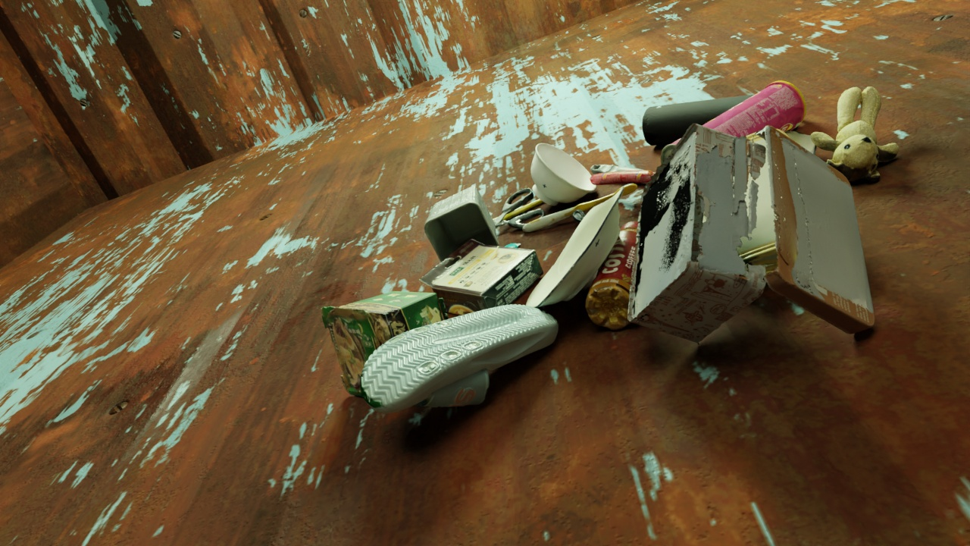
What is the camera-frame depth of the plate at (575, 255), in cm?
84.0
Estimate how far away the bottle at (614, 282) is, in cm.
82.5
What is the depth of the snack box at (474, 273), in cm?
94.9
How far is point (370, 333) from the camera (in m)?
0.788
